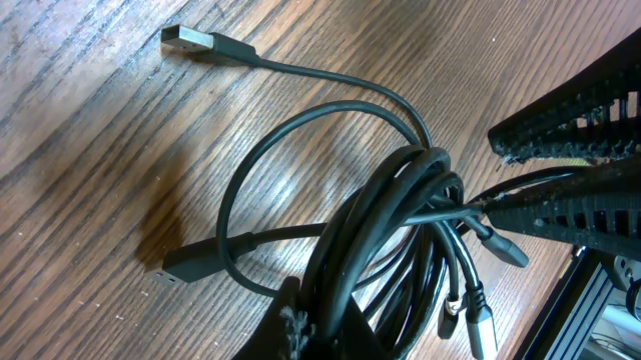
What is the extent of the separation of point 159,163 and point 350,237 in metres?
0.086

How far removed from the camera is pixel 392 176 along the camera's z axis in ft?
0.296

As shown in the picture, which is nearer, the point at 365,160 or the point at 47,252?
the point at 47,252

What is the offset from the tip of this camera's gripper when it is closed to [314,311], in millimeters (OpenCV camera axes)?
(-1, -1, -15)

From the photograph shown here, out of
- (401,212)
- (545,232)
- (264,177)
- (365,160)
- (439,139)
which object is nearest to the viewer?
(401,212)

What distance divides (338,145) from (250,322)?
0.097 m

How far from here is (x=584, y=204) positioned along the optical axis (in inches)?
3.66

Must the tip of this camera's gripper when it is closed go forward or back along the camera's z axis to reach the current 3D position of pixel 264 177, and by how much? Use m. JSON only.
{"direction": "forward", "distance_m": 0.053}

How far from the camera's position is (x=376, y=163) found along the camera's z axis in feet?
0.574

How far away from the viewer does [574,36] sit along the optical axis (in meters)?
0.234

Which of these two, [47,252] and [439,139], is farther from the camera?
[439,139]

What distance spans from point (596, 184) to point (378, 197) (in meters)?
0.062

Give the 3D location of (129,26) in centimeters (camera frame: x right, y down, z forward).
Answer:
(-6.8, -5.4, 11.3)

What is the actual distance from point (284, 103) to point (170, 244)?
0.077 m

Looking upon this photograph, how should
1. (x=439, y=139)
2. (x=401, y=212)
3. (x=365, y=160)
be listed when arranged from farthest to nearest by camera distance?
(x=439, y=139), (x=365, y=160), (x=401, y=212)

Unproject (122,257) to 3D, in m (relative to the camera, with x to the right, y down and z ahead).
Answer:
(-0.078, 0.030, 0.127)

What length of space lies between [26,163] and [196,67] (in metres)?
0.066

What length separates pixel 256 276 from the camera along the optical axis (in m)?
0.156

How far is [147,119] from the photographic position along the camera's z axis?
12.2 cm

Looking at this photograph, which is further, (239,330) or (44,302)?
(239,330)

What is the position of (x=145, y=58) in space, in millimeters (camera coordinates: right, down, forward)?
(-64, -45, 118)

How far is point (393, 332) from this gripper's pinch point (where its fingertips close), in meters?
0.048

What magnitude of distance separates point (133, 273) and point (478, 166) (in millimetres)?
203

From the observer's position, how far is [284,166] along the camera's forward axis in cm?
15.1

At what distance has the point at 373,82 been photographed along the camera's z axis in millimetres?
164

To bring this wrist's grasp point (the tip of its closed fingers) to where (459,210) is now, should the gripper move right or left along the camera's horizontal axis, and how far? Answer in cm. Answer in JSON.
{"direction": "right", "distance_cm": 4.6}

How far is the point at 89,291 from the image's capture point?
0.408ft
